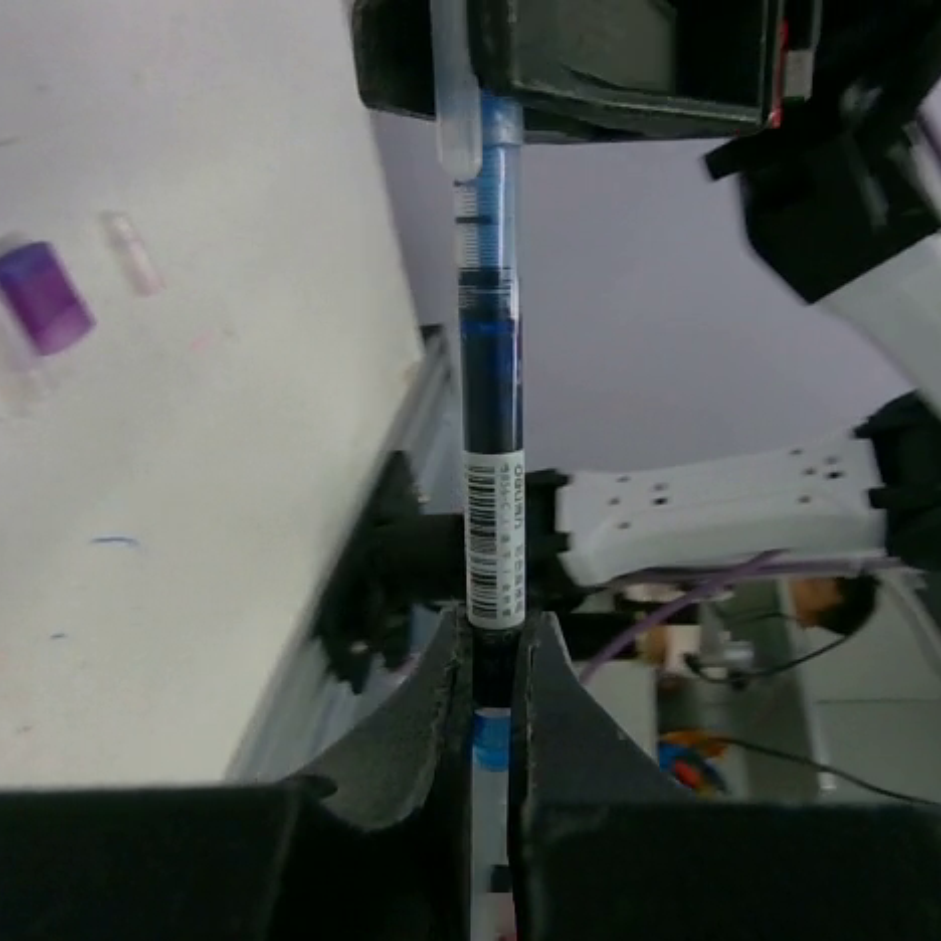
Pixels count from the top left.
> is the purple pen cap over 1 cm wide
Yes.
